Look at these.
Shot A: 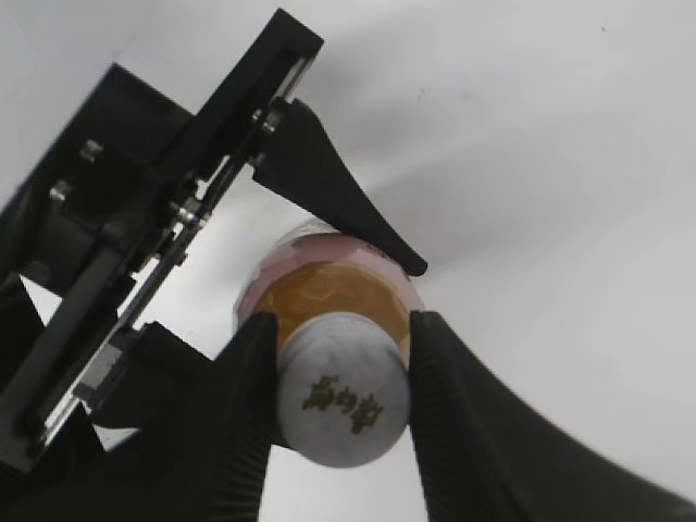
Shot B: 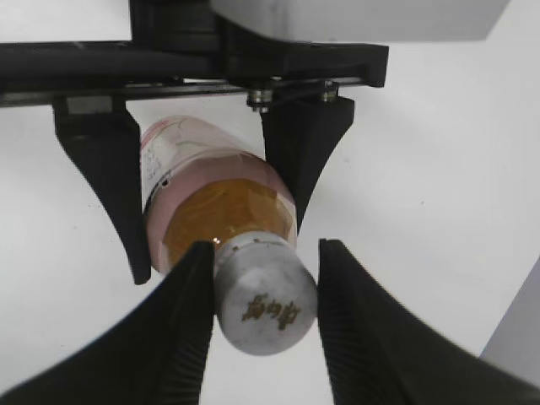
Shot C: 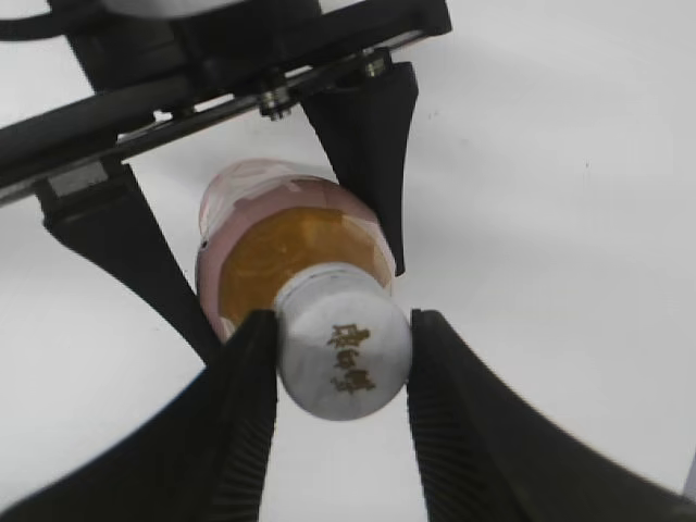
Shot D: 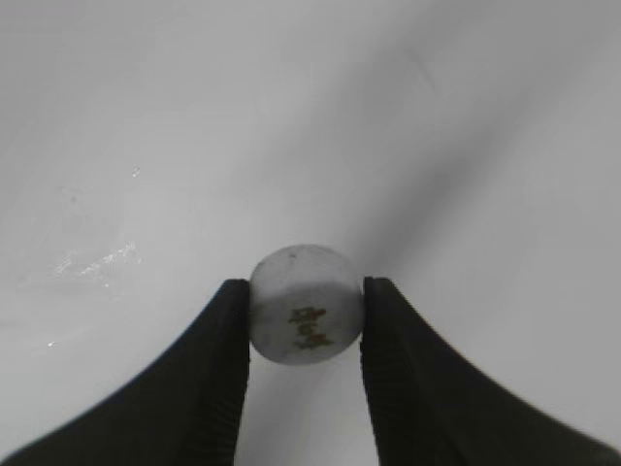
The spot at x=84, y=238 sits 11.9 in from the camera.
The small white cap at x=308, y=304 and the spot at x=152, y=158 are 8.9 in apart.
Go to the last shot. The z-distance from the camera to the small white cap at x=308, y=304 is 4.1 in.
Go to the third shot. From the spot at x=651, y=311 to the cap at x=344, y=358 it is 14.8 in.
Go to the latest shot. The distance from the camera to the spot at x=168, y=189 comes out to 11.9 in.
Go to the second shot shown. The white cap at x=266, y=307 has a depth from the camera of 4.4 in.
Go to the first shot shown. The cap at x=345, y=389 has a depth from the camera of 4.3 in.
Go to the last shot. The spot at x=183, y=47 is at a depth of 11.5 in.
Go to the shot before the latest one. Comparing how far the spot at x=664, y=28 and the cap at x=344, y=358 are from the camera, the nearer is the cap at x=344, y=358.
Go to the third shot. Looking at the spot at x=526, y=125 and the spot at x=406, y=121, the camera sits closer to the spot at x=406, y=121.
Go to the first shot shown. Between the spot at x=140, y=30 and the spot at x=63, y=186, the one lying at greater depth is the spot at x=140, y=30.
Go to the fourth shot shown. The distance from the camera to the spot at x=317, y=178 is 12.2 in.
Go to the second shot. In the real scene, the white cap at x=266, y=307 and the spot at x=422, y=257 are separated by 13.2 in, point to point.
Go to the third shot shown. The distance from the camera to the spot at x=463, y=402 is 3.2 in.
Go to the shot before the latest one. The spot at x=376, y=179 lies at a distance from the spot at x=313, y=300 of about 2.8 in.
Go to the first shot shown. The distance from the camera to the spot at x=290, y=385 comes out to 4.3 in.
